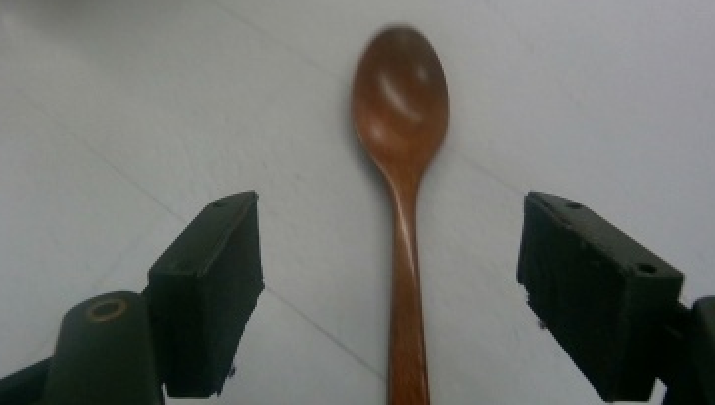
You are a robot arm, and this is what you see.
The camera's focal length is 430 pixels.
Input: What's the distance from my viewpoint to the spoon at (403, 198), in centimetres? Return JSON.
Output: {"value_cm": 17.1}
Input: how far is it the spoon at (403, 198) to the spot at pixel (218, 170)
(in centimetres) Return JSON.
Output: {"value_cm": 7.8}
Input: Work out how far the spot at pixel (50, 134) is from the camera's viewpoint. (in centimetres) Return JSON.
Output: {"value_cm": 18.3}
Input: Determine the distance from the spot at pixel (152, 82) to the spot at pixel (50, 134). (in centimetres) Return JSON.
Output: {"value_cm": 4.8}
